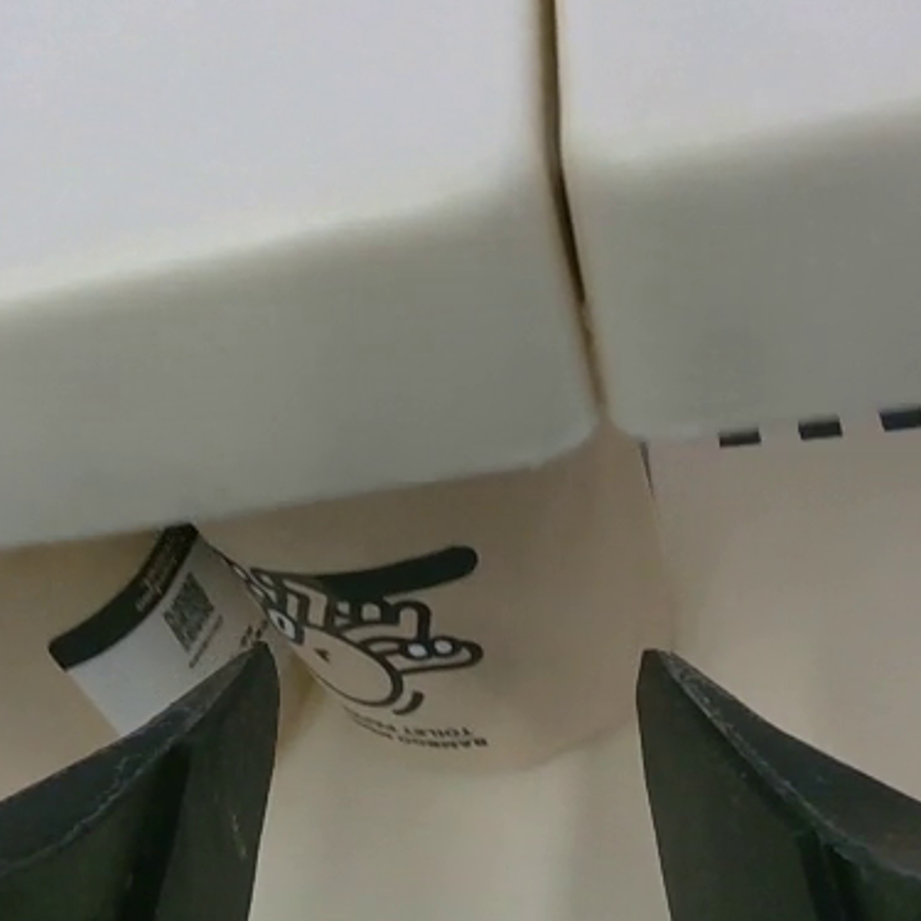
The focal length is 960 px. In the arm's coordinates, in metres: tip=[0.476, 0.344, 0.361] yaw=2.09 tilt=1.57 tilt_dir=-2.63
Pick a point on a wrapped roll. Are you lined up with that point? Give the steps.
Wrapped roll: at (428, 617)
Going straight down, the gripper lands at: (457, 676)
Error right in the picture: about -0.016 m
Error up in the picture: about 0.035 m
Picture right, in the arm's axes = (cos(yaw), sin(yaw)) = (cos(2.09), sin(2.09)) = (-0.496, 0.868)
Picture up, in the arm's axes = (-sin(yaw), cos(yaw)) = (-0.868, -0.496)
Move = error right * picture right + error up * picture up = -0.016 * (-0.496, 0.868) + 0.035 * (-0.868, -0.496) = (-0.022, -0.031) m
Goal = tip + move = (0.476, 0.344) + (-0.022, -0.031) = (0.454, 0.313) m
Length of the move = sqrt((-0.022)^2 + (-0.031)^2) = 0.038 m
Lined up (within 0.02 m)? 0.038 >= 0.02, so no
